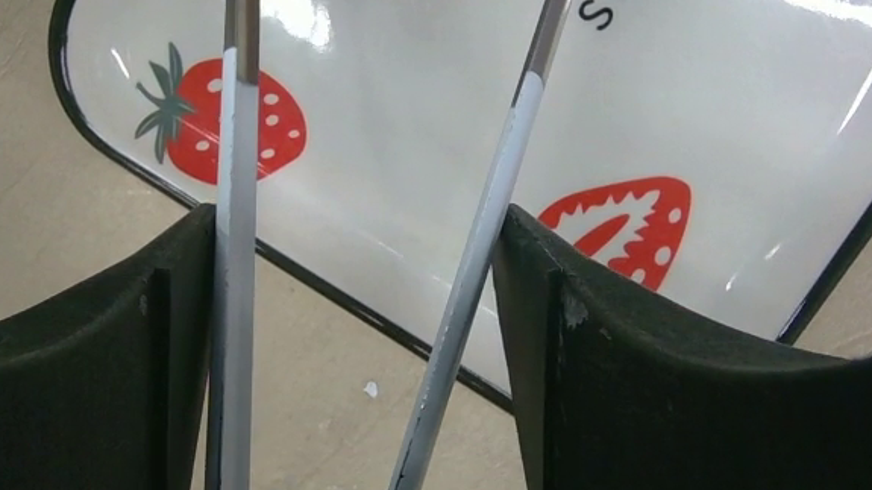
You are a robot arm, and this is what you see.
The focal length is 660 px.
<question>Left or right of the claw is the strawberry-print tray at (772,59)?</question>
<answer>right</answer>
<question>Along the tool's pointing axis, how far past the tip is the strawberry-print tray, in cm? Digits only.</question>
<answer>7</answer>
